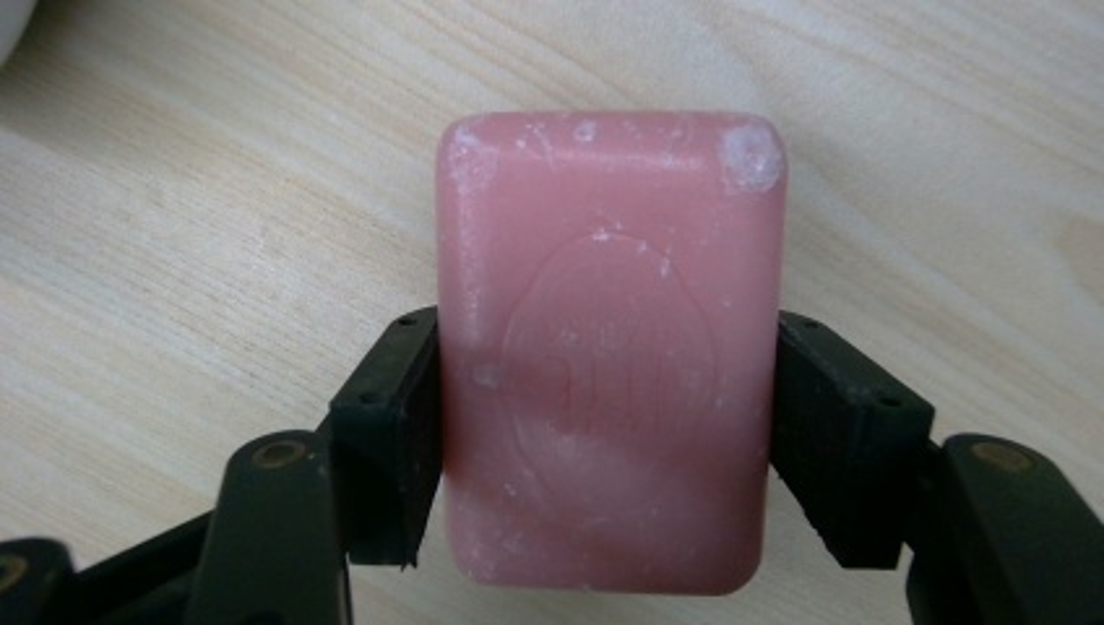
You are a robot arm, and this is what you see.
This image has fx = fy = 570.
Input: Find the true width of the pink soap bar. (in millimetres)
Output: 49 mm.
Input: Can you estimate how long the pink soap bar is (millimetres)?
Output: 70 mm.
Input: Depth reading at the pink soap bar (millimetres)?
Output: 78 mm.
